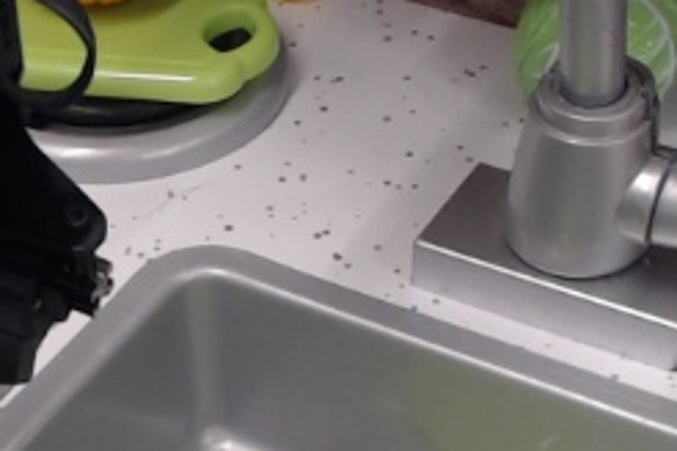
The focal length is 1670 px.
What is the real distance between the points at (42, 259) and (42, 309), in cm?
1.6
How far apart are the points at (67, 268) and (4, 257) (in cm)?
1.4
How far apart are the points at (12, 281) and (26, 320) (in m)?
0.011
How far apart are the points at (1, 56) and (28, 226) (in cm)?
3.9
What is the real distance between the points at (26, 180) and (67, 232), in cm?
1.6
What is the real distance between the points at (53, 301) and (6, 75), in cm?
5.1
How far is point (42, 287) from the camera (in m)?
0.373
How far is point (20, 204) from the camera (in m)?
0.358
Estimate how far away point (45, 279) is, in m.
0.372
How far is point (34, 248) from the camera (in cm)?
36.6
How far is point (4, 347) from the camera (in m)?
0.390
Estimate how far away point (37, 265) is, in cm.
36.8
